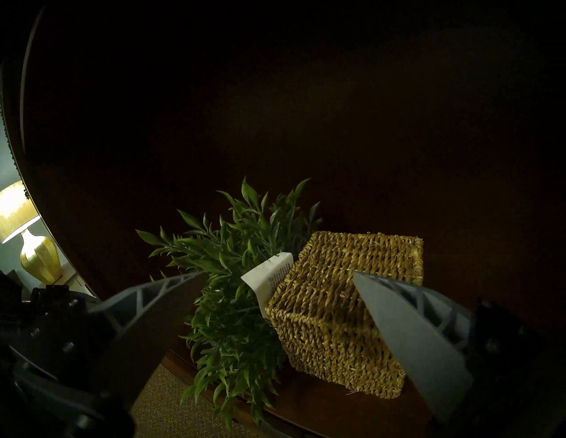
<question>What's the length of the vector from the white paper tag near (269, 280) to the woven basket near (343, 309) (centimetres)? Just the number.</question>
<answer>7.1</answer>
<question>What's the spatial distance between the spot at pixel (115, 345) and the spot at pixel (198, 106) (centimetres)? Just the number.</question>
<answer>43.3</answer>
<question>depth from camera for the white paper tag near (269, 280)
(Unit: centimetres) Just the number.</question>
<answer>19.9</answer>
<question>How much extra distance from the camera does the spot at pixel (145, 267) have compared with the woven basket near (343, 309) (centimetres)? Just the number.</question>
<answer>31.5</answer>
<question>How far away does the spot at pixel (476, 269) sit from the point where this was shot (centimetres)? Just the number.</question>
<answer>26.1</answer>
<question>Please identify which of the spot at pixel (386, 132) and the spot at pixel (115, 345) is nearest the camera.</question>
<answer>spot at pixel (115, 345)</answer>
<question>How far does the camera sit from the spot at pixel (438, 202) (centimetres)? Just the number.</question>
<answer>27.6</answer>
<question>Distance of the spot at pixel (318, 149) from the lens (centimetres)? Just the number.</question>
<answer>32.2</answer>
